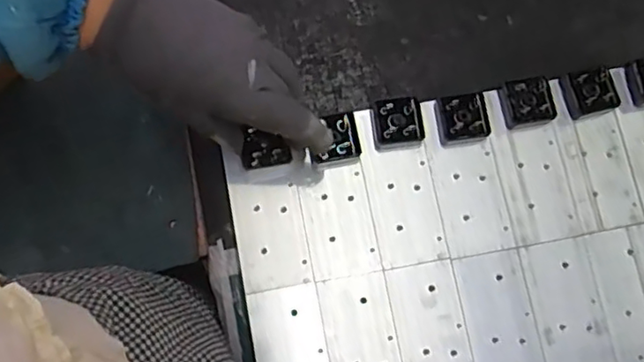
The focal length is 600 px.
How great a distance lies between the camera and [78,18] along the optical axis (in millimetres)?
318

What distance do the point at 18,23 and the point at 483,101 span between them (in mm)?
311

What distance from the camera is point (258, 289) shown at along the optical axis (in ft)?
1.385

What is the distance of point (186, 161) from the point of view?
46.8cm

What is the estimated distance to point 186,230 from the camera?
458mm

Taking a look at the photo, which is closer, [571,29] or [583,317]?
[583,317]

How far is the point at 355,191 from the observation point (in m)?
0.443

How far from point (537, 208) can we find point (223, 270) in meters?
0.240

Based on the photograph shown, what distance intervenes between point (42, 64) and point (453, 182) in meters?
0.285

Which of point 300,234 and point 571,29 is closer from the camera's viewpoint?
point 300,234

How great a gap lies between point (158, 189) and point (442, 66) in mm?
248

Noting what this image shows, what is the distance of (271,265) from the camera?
1.400 ft

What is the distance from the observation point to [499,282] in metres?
0.434

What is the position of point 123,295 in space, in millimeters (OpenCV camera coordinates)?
(-116, 67, 350)

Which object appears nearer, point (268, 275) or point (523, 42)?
point (268, 275)

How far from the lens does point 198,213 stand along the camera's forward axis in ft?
1.523

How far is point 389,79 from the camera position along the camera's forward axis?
48.8 cm

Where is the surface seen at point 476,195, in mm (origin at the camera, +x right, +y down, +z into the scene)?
(115, 11, 447)

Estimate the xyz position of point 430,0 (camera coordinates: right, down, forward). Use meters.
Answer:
(0.090, -0.150, 0.498)

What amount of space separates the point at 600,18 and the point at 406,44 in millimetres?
167
